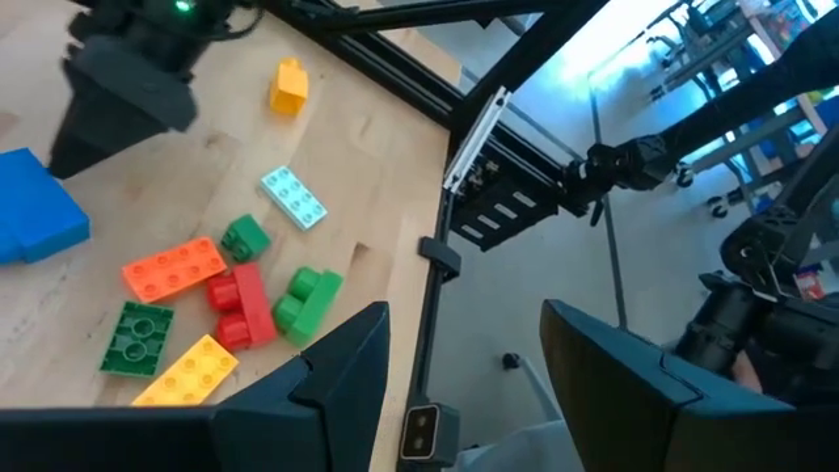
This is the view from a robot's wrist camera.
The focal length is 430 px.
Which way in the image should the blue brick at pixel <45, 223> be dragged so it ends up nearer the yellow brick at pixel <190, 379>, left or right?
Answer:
right
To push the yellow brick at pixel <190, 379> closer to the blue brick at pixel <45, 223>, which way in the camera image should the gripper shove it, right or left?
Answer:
left
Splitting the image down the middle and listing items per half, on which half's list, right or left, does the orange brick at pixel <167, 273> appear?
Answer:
left
